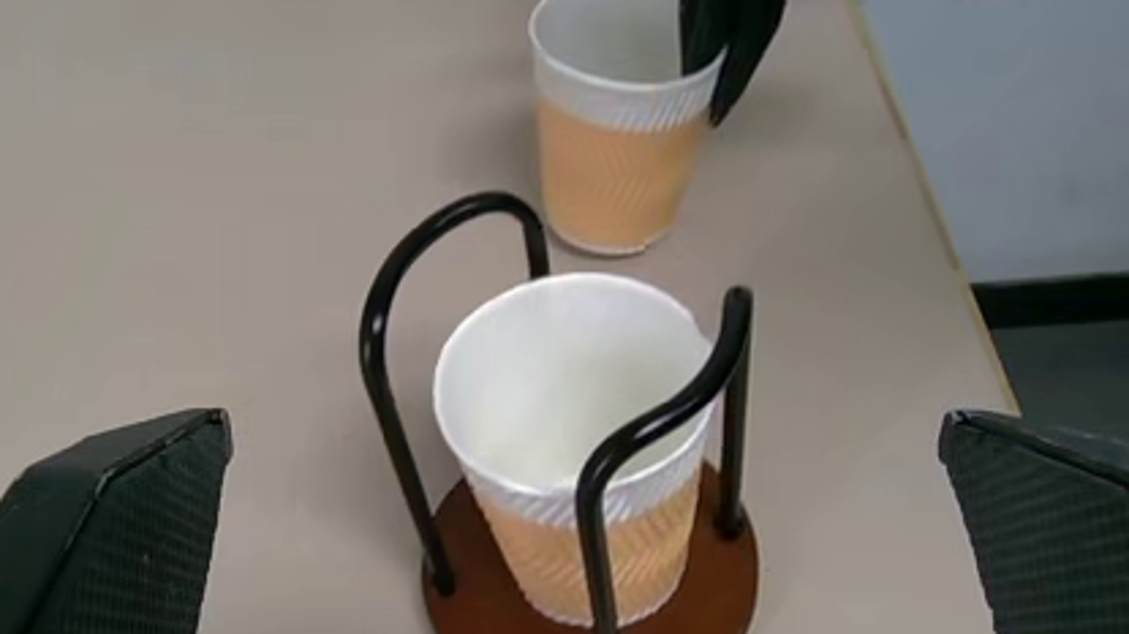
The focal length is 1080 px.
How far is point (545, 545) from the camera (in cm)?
27.1
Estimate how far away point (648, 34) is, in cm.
40.3
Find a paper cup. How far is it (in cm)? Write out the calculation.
Location: (618, 107)
Edge pixels: (540, 121), (708, 108)
Size in the image = √((708 − 540)² + (121 − 108)²) = 169 px
Real size ≈ 5.9 cm
Distance = focal length × real size ÷ size in the image = 1080 × 5.9 ÷ 169 = 37.7 cm
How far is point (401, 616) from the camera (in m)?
0.34
